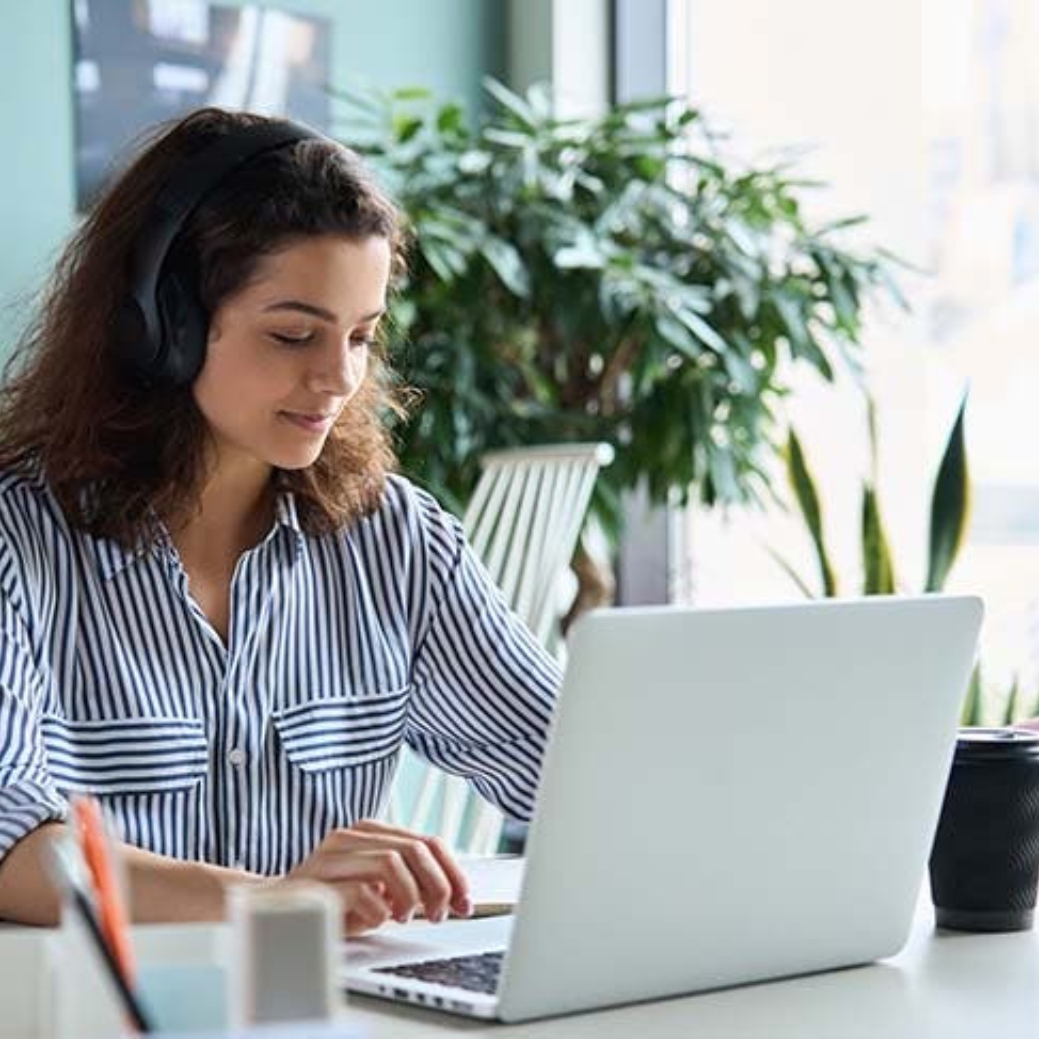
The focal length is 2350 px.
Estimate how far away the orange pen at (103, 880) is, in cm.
74.4
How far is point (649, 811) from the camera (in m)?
1.243
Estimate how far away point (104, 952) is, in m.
0.742
